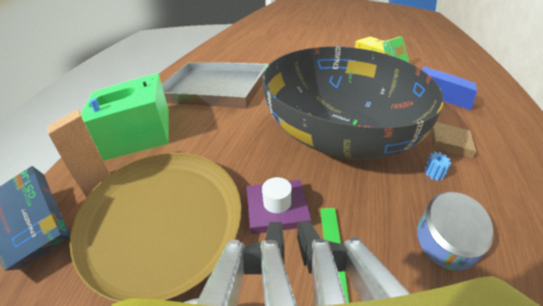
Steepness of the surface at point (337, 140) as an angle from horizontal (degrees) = 81
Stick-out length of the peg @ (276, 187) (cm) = 2.3
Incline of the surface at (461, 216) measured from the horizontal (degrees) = 0
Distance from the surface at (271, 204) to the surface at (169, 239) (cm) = 11.6
